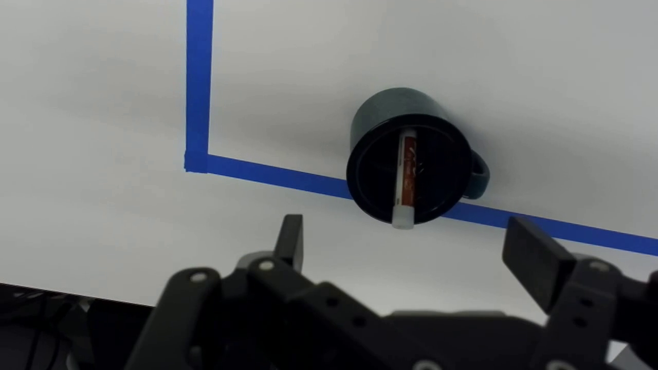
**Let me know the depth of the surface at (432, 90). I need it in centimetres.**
36.5

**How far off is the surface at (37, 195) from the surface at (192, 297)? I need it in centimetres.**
46.4

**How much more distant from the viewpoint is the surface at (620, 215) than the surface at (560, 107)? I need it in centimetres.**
6.2

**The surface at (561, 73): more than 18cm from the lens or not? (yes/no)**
Yes

